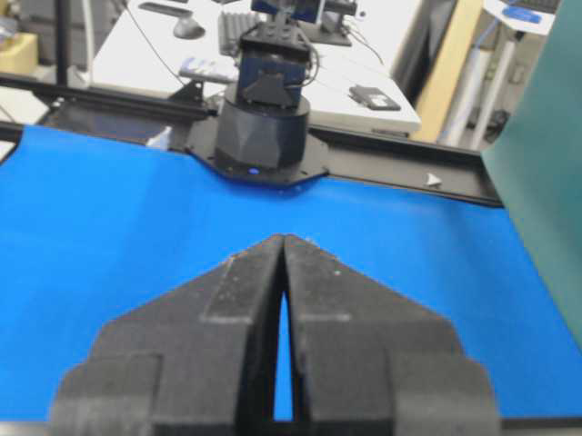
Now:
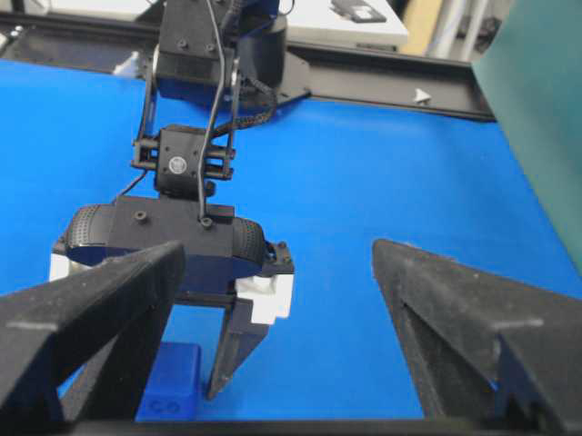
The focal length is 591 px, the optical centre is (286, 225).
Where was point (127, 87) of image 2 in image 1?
[159, 158]
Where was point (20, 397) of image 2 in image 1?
on the gripper
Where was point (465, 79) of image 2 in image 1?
[474, 166]
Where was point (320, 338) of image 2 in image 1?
hidden
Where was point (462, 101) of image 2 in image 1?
[471, 186]
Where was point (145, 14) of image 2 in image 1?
[178, 93]
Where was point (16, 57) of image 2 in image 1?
[59, 126]
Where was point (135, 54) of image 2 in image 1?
[168, 128]
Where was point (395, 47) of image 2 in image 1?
[407, 134]
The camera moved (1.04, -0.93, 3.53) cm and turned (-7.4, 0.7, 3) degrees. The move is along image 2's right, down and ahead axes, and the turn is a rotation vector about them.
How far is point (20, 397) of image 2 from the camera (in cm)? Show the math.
Same point in image 1: it moves with the camera, so can't triangulate
Depth ≈ 7.8 cm
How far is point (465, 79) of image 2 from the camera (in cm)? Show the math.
Same point in image 1: (474, 166)
Lens distortion: small
Corrected for the turn = (474, 166) rotated by (7.4, -0.7, -3) degrees = (465, 78)
Shift in y = 78 - 79 = -1 px, too small to triangulate
Depth ≈ 90.9 cm
